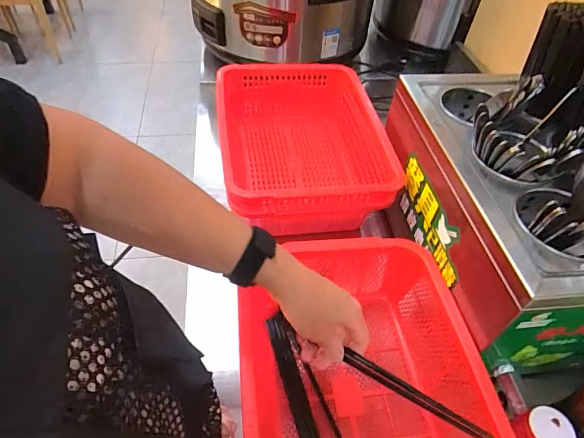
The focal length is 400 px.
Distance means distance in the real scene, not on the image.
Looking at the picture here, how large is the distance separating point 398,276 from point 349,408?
0.181m

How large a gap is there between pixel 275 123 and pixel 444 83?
33.1cm

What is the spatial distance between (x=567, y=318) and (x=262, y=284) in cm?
31.0

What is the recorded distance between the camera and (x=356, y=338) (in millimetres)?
426

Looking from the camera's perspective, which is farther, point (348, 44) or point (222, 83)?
point (348, 44)

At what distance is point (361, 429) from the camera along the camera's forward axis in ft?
1.581

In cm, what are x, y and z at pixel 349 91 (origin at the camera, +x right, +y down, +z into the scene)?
(11.2, -24.9, 78.2)

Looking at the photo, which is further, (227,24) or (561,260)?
(227,24)

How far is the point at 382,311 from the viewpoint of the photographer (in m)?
0.562

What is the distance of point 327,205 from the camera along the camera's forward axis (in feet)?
1.931

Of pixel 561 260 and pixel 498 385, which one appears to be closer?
pixel 561 260

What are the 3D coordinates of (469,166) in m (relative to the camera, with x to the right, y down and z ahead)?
(0.219, -0.064, 0.502)

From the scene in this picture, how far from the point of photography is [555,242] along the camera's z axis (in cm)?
41.7

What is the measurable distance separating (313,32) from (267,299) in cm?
63.6

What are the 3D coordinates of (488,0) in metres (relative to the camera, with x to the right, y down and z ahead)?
(0.455, -0.506, 0.944)

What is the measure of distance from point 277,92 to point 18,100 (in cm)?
56.3

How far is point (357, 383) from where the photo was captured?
20.13 inches

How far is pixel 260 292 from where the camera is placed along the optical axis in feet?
1.794

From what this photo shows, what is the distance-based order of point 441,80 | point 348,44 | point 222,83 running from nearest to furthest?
point 441,80 → point 222,83 → point 348,44

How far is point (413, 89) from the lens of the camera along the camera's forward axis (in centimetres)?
60.8

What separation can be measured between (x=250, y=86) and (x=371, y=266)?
420 millimetres

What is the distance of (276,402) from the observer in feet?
1.616

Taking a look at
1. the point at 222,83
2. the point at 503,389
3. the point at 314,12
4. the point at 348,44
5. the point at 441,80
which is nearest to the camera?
the point at 503,389
